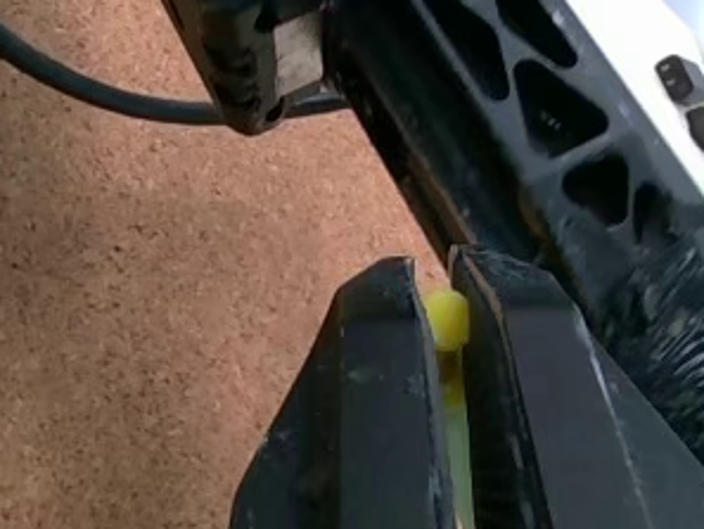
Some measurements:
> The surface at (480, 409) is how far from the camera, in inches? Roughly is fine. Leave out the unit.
3
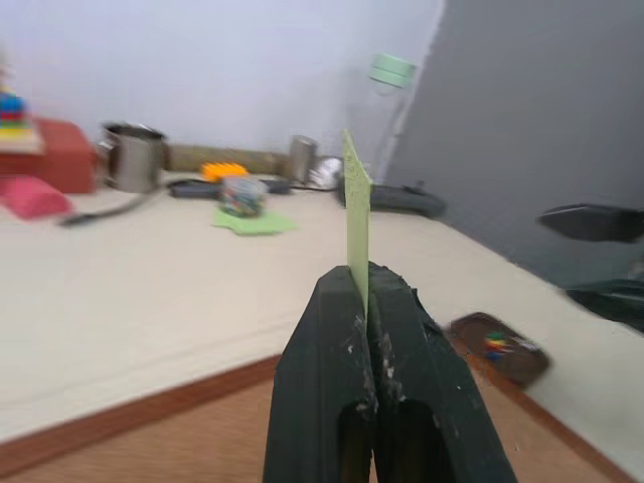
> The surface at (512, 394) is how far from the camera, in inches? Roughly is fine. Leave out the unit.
13
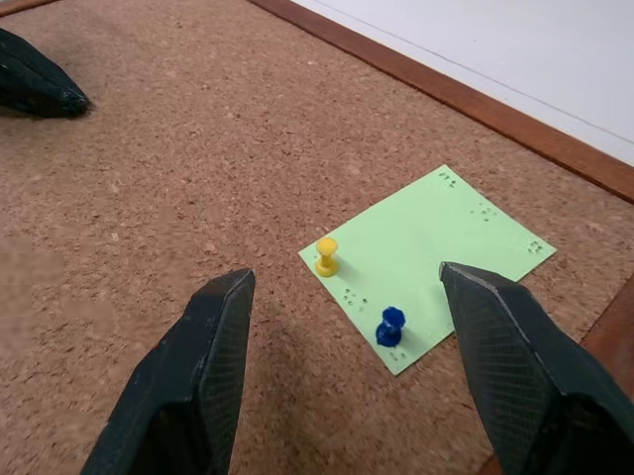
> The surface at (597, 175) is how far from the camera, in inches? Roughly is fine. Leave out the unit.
6
